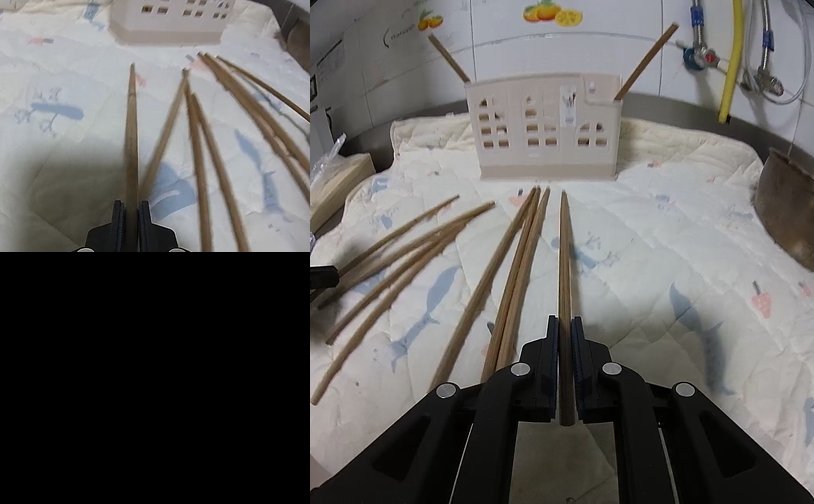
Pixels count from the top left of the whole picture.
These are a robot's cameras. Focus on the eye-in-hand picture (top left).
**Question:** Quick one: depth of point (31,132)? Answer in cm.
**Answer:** 16.8

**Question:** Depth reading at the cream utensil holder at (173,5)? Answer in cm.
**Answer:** 28.1

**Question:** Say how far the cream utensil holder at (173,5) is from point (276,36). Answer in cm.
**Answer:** 41.6

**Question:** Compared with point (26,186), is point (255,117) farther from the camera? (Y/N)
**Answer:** Y

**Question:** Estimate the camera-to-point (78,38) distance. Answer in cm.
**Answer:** 28.5

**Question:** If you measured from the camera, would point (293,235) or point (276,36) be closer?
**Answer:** point (293,235)

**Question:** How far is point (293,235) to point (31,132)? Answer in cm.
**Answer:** 23.1

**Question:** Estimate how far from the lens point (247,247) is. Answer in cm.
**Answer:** 14.4

